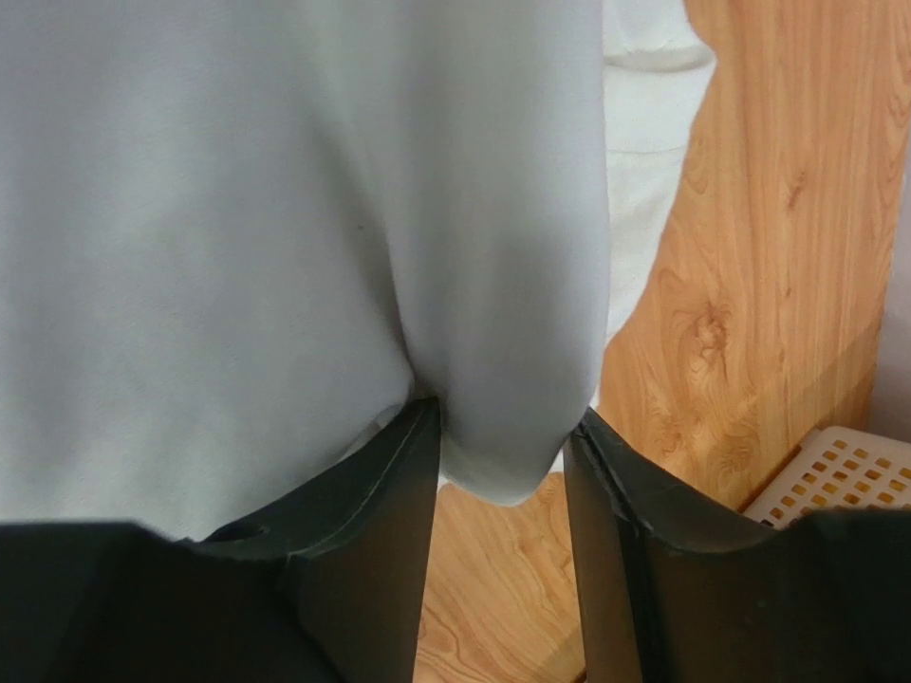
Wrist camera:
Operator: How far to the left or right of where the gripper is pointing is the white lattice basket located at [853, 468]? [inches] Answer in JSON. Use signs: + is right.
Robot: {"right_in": 8.5}
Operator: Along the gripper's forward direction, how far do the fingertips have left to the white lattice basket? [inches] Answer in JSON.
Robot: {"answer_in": 3.7}
